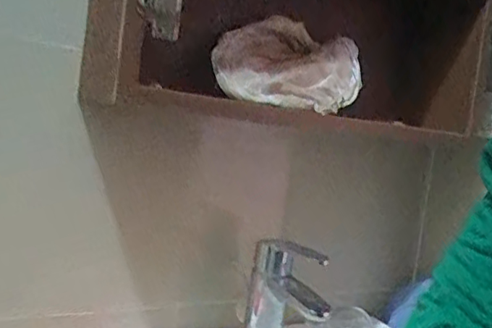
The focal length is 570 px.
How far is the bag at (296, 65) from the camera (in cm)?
67.0
